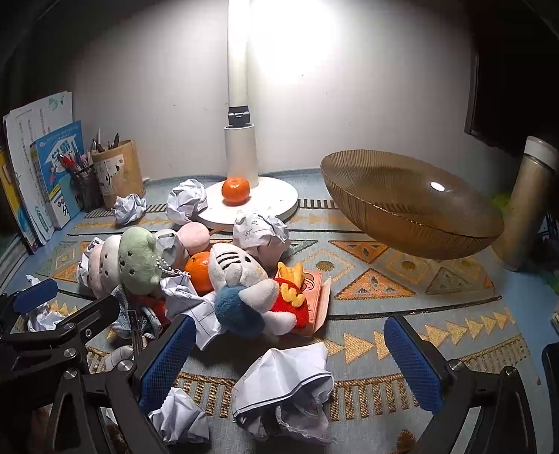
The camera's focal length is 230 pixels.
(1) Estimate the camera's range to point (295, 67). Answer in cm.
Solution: 31.7 centimeters
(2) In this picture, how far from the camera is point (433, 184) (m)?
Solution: 0.340 meters
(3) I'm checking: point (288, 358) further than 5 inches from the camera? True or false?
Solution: false
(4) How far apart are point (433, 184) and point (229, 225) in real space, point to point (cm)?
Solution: 35.1 centimeters
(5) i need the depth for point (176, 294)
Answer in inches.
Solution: 5.4 inches
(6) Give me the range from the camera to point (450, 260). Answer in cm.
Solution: 23.3 centimeters
